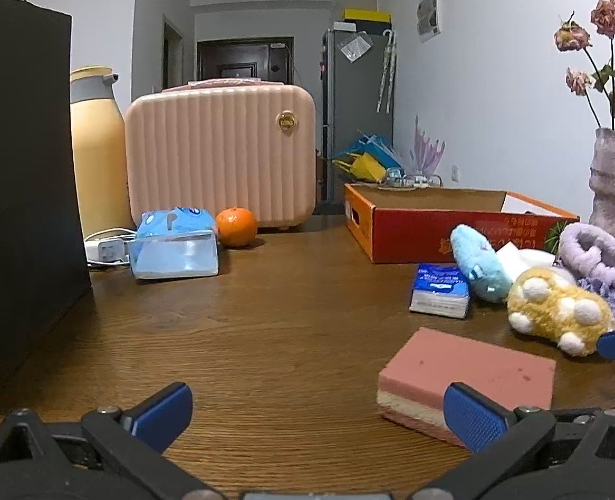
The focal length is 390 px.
From this vantage point, how far off is the surface at [173, 368]? Give it in millimetres. Just the number.
276

Compute the depth difference, the surface at [256, 77] minus the surface at [272, 272]. Give it in millimetres. Just the number.
4178

Is the separation between the surface at [528, 208] and the camera under 500 mm? Yes or no?
No

How much farther off is the surface at [430, 62] than the surface at [563, 391]? Give it in millimetres. Just the number.
2046

How far off is the surface at [164, 476] from whoever took this picture? Give it in millimetres. Just the number.
63

Between the surface at [173, 368] and the surface at [563, 391], how far is it? Give it in millimetres. Just the number.
292

